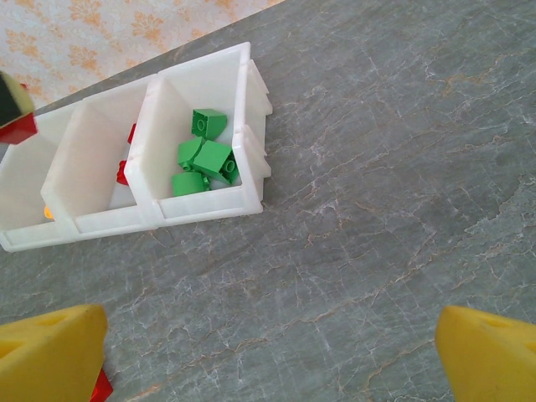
Left or right of the claw is the green lego @ (209,123)? Answer: left
Report the depth value at the green lego @ (209,123). Answer in centimetres. Answer: approximately 40 cm
